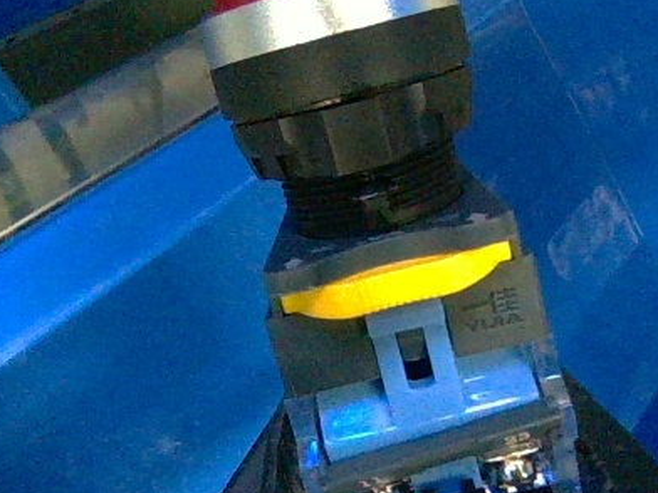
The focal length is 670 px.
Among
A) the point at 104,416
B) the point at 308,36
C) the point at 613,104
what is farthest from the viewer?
the point at 613,104

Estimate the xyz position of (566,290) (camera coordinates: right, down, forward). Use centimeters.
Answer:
(16.1, 3.0, 44.2)

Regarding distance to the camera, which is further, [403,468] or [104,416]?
[104,416]

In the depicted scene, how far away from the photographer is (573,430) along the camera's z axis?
3.03 inches

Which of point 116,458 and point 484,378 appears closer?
point 484,378

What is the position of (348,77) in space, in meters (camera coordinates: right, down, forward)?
(0.002, -0.017, 0.066)

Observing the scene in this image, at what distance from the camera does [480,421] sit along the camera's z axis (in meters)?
0.075

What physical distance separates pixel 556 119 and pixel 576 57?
4.4 centimetres

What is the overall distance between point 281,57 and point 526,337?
0.041 m

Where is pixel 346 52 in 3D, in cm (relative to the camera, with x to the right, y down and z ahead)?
(0.2, -1.9, 6.6)

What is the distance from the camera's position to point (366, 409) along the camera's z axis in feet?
0.256

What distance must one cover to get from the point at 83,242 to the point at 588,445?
4.10 inches

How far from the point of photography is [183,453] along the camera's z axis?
310 mm

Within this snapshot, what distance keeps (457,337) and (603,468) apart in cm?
2.1

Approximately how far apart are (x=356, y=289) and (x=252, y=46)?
0.089 feet

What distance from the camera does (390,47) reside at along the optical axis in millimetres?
66

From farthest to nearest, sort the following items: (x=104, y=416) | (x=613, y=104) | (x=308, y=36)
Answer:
1. (x=613, y=104)
2. (x=104, y=416)
3. (x=308, y=36)

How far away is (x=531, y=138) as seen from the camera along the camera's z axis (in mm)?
441

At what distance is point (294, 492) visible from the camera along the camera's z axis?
0.073 meters

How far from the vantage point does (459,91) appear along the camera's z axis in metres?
0.072

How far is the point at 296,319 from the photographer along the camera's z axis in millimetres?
76
